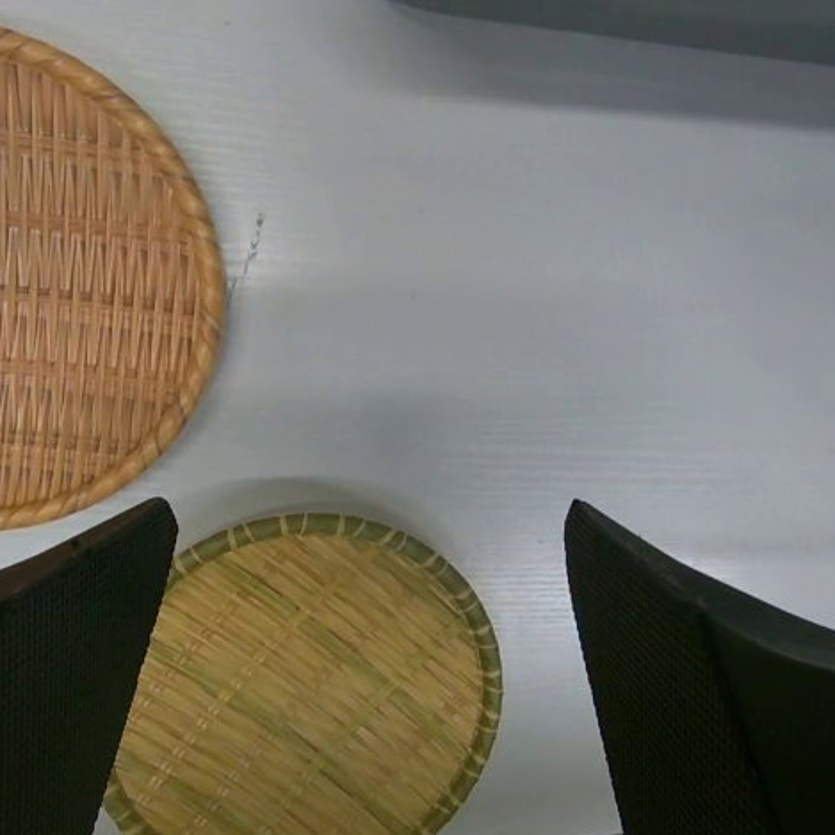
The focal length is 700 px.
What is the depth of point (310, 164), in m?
0.282
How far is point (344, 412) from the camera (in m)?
0.302
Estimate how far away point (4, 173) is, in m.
0.249
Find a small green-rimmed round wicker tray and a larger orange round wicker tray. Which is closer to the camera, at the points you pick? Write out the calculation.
Small green-rimmed round wicker tray: at (316, 713), depth ~ 31.3 cm
Larger orange round wicker tray: at (24, 271), depth ~ 25.7 cm
Depths: 25.7 < 31.3
Closer: larger orange round wicker tray
